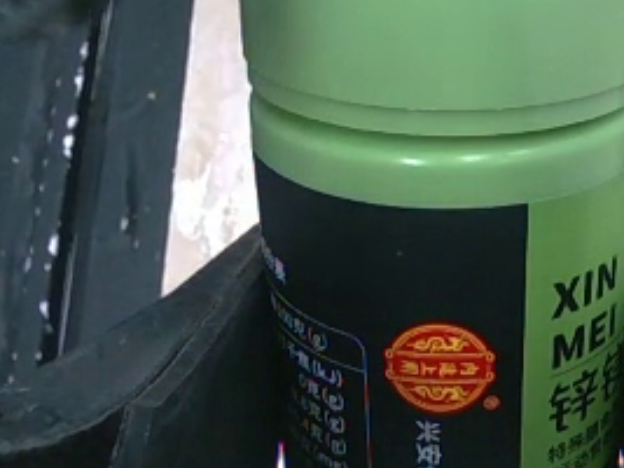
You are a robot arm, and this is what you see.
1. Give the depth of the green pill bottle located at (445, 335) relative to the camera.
4.0 inches
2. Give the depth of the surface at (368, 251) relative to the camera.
3.9 inches
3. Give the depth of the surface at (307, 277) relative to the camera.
4.2 inches
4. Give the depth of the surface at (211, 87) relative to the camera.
14.8 inches
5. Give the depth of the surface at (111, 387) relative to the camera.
3.5 inches
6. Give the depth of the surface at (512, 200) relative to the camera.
3.7 inches
